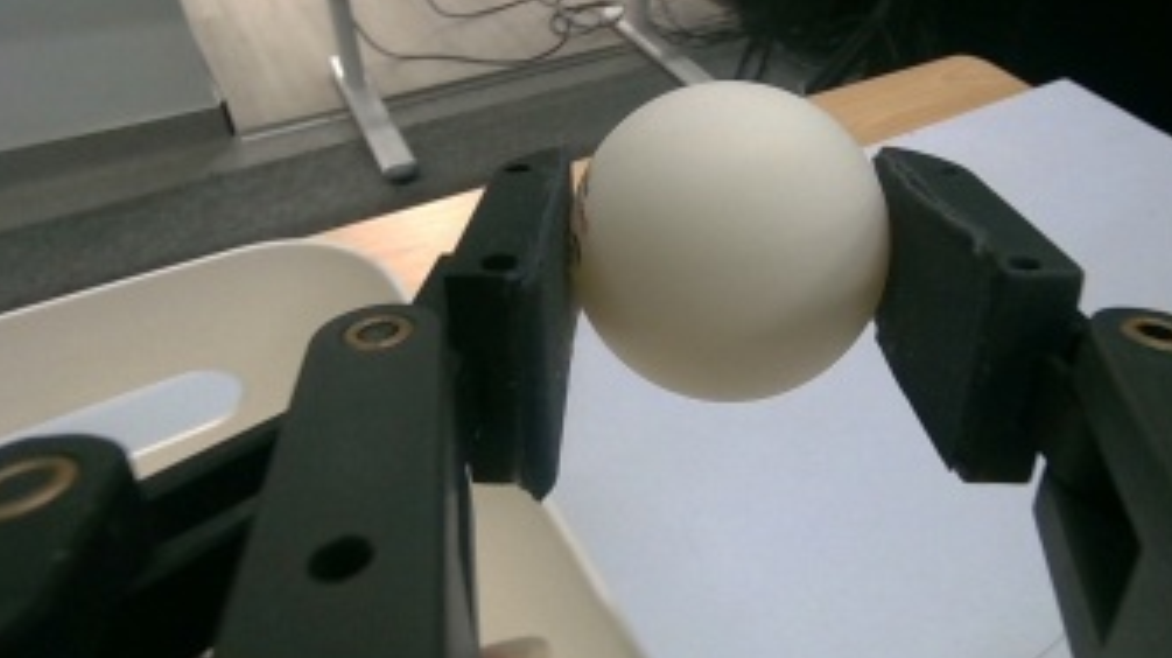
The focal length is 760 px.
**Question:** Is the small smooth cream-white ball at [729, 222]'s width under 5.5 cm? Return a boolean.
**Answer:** True

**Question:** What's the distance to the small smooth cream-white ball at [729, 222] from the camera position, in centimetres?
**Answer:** It's roughly 10.0 cm from the lens.

